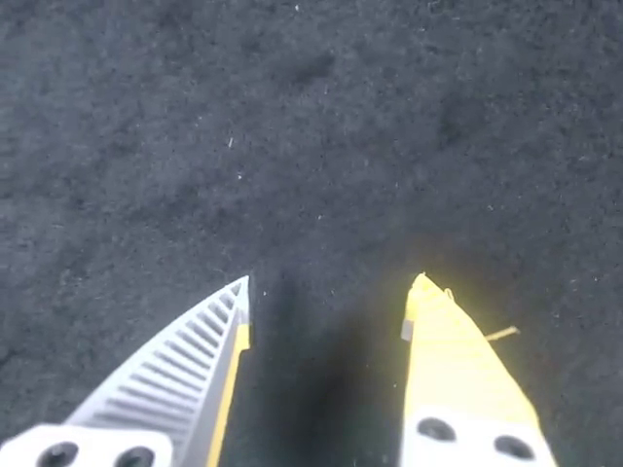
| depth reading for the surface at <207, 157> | 0.141 m |
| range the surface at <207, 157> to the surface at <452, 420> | 0.101 m |
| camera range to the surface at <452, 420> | 0.076 m |
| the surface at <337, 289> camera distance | 0.149 m |
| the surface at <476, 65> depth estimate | 0.151 m |
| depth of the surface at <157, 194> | 0.139 m |
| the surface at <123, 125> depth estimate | 0.137 m |
